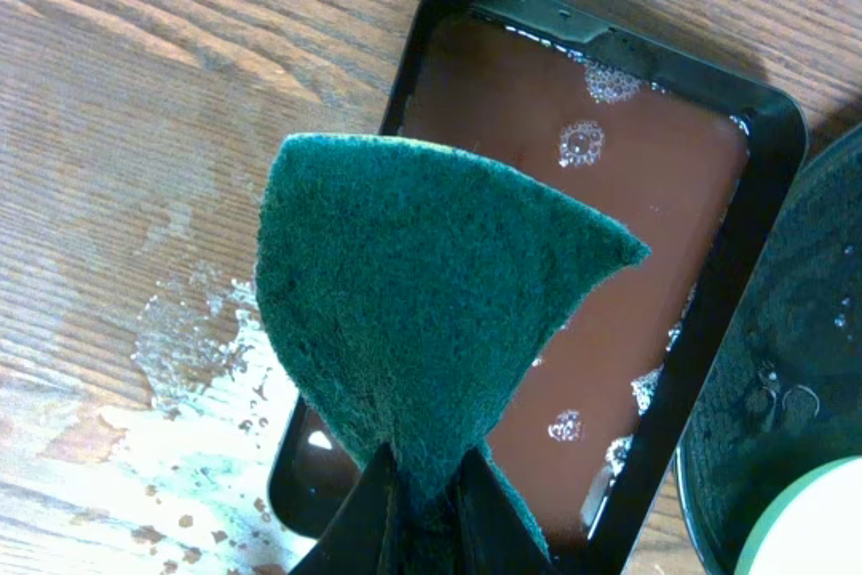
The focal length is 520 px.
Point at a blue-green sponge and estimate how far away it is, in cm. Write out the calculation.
Location: (423, 320)
Endpoints: (299, 387), (497, 162)
Span in pixels = sqrt((497 - 299)^2 + (387 - 162)^2) = 300 px
Actual span ≈ 5.5 cm
Distance = focal length * actual span / span in pixels = 520 * 5.5 / 300 = 9.5 cm
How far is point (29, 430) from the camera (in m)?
0.277
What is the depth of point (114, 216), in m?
0.261
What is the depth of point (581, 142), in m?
0.261
